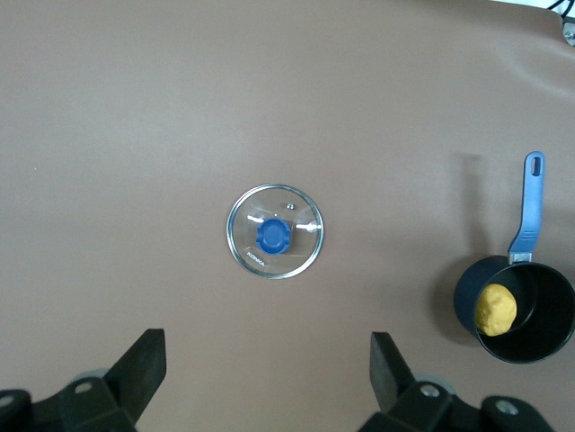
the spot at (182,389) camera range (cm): 66.3
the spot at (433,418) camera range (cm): 9.2
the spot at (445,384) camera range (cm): 66.0
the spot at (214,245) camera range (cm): 63.5
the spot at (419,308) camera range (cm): 64.5
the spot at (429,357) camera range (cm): 65.5
